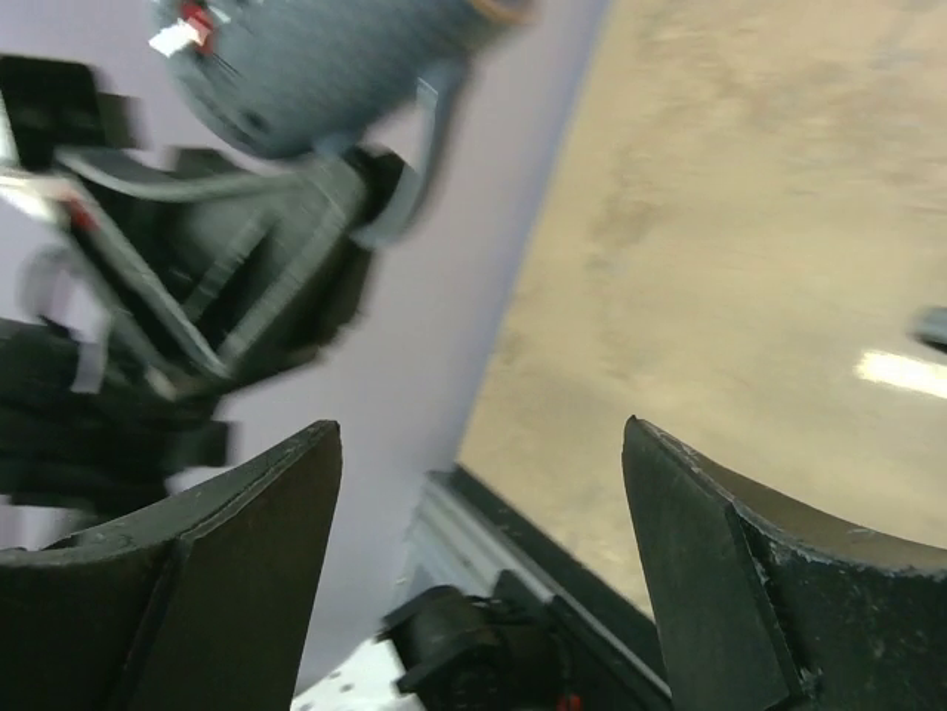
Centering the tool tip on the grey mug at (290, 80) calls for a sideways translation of 5 cm to the left.
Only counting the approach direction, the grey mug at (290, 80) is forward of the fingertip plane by 7 cm.
